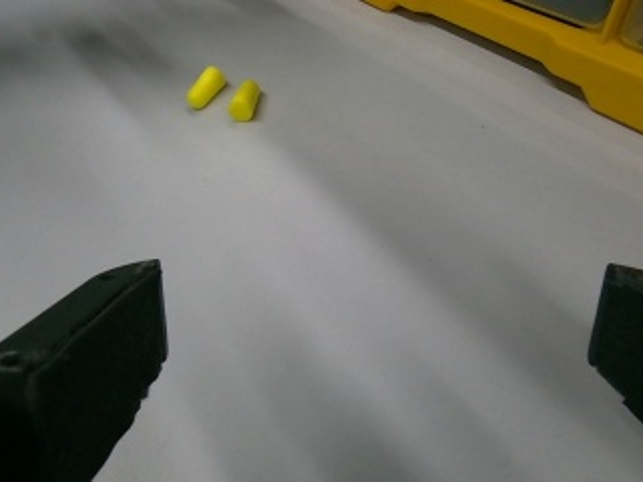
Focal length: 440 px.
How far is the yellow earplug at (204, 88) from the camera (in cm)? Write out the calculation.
Actual size ~ 2.6 cm
Edges: (190, 106), (220, 70)
Apparent size = sqrt((220 - 190)**2 + (106 - 70)**2) = 47 px
Distance from the camera = focal length * actual size / apparent size = 440 * 2.6 / 47 = 24.3 cm
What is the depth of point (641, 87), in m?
0.177
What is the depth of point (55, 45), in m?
0.307
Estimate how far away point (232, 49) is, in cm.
27.3
